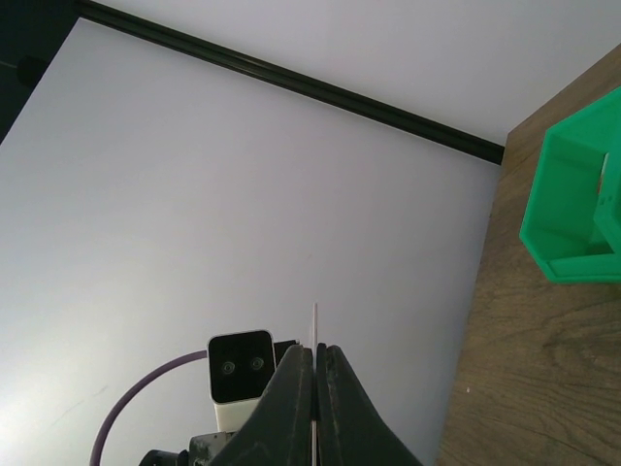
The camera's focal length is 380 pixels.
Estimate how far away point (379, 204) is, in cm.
76.5
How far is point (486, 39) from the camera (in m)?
0.575
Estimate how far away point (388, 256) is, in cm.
73.9
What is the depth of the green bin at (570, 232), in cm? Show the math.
Actual size ≈ 18.5 cm
Edge pixels: (570, 116), (570, 282)
Apparent size = 282 - 116 = 166 px
Distance = focal length × actual size / apparent size = 380 × 18.5 / 166 = 42.3 cm
